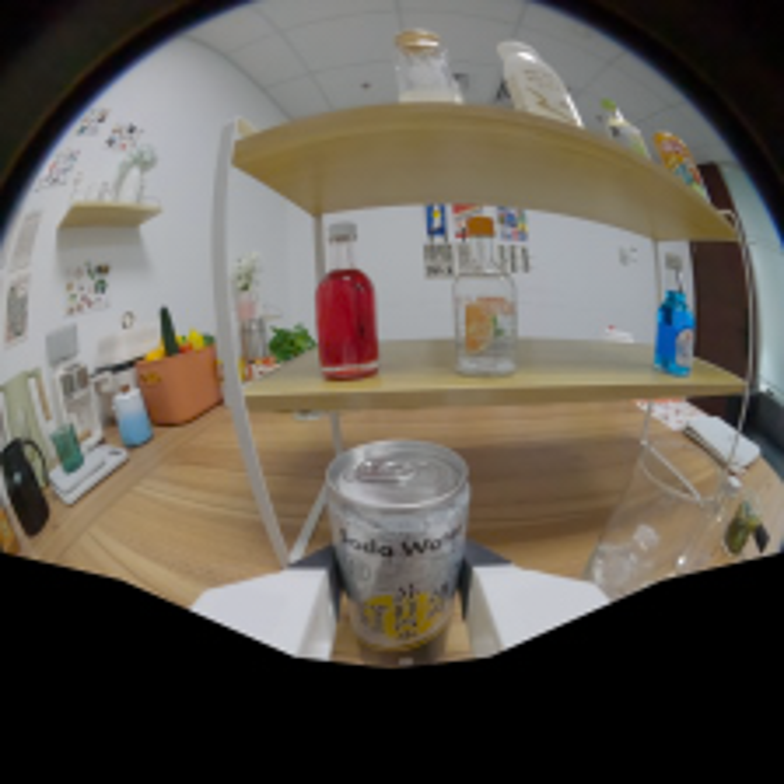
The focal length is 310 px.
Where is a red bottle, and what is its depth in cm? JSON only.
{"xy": [344, 299], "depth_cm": 17.0}
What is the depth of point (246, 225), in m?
1.323
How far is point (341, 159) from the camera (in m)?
0.168
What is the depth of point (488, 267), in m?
0.158
